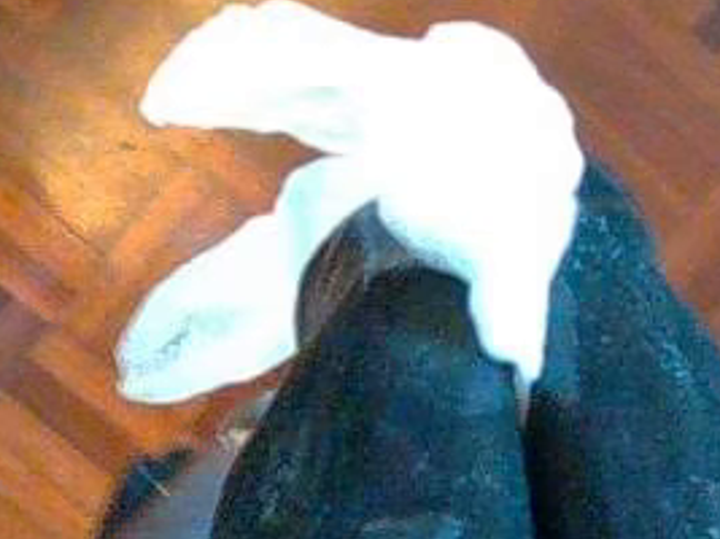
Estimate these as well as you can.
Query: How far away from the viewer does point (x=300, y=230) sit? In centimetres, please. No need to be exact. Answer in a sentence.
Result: In this image, the depth of point (x=300, y=230) is roughly 8 cm.
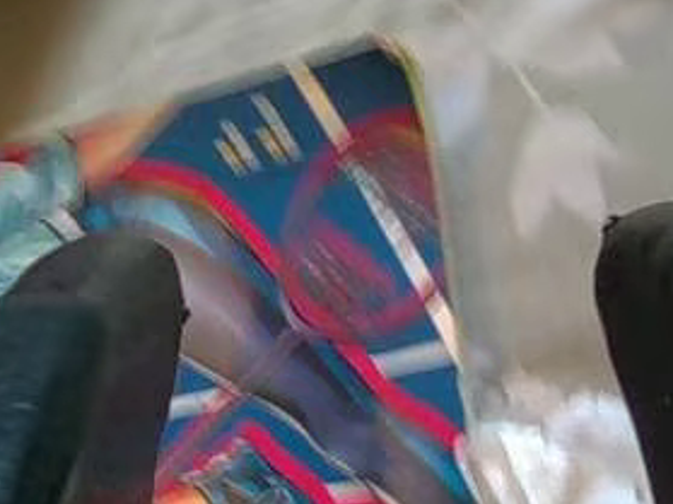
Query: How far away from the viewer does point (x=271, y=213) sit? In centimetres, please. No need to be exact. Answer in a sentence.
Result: In this image, the depth of point (x=271, y=213) is roughly 23 cm.
